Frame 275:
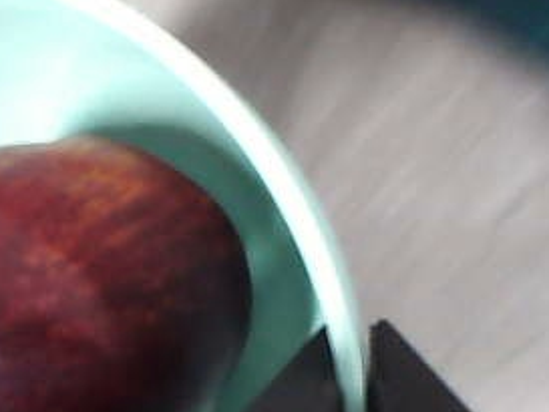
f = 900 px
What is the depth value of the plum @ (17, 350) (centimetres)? About 11.6 cm.
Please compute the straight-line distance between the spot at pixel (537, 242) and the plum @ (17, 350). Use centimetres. About 12.0 cm.
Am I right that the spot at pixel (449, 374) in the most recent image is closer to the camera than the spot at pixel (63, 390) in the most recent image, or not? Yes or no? No.
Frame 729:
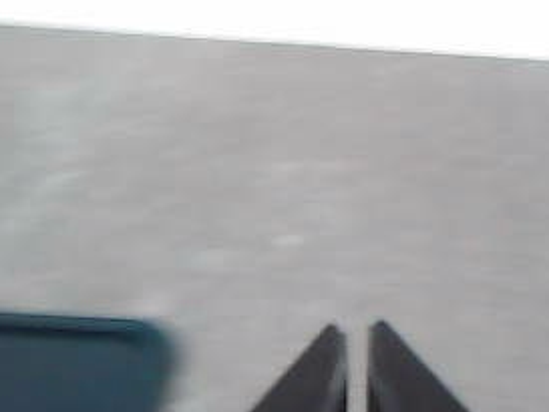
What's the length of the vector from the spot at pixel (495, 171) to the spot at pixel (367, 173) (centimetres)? About 8.7 cm.
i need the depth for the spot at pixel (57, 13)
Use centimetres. About 77.0 cm.
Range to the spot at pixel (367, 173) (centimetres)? About 58.9 cm.
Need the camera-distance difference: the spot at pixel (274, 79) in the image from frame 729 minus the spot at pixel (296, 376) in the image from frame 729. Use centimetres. About 59.6 cm.
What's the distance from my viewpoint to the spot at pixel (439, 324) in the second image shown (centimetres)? About 46.9 cm.
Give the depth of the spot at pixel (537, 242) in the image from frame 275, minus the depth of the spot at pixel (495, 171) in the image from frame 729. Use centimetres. -39.7 cm.
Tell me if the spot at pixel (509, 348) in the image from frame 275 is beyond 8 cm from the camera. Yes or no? Yes.
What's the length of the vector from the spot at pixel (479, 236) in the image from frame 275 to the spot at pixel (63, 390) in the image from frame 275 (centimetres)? About 11.0 cm.
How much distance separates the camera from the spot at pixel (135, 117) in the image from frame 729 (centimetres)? About 64.8 cm.
